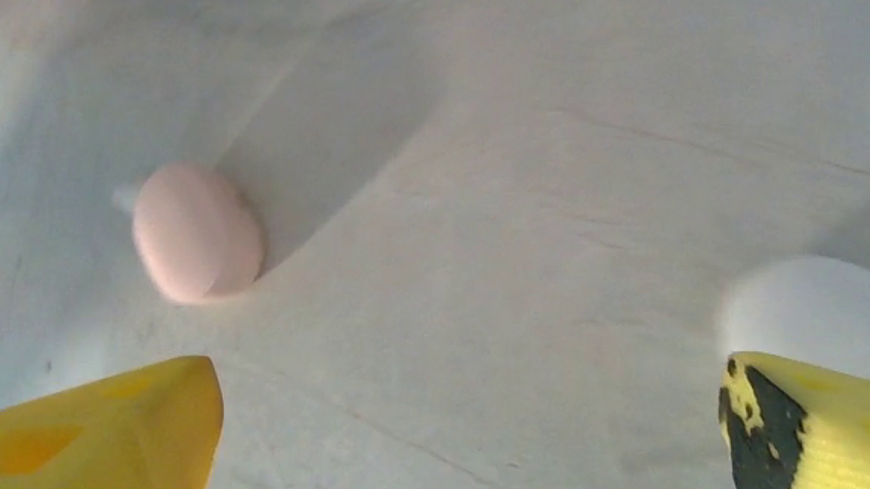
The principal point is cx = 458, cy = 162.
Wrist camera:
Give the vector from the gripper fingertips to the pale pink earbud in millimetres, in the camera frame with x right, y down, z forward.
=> [-98, -7, 128]
